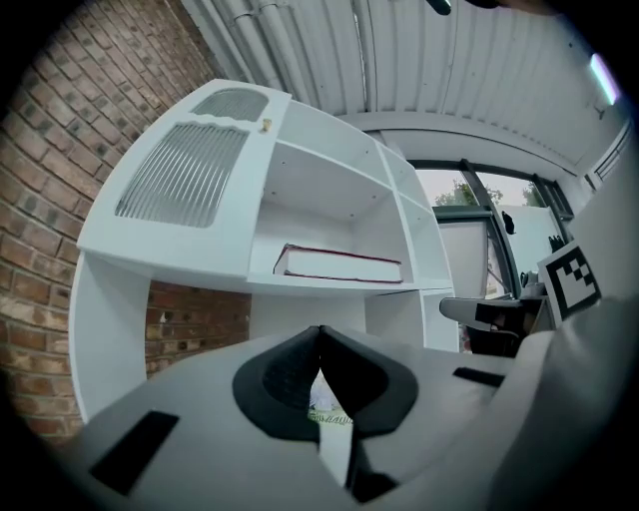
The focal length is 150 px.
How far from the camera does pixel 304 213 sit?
1.879 ft

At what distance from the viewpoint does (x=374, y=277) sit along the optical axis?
30.6 cm

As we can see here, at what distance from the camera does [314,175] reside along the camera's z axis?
0.410m

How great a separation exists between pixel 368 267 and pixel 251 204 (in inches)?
9.88

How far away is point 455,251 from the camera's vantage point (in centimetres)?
116.2

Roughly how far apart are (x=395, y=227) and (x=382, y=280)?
0.224 metres

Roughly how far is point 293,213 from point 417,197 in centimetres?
62.3

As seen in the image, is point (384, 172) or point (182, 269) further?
point (384, 172)

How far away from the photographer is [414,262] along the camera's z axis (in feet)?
1.299

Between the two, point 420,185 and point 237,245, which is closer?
point 237,245

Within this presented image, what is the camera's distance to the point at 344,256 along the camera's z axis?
28.6 cm

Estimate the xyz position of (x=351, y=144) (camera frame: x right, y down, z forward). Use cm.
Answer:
(13.4, -50.5, 59.1)

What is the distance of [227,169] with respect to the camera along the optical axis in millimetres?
224

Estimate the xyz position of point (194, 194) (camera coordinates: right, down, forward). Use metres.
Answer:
(-0.205, -0.098, 0.190)

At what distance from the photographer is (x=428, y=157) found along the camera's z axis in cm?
134.0

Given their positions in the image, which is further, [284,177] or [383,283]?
[284,177]

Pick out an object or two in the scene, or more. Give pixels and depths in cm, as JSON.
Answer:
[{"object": "book", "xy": [339, 264], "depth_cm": 27.7}]

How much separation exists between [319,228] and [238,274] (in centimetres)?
43.3
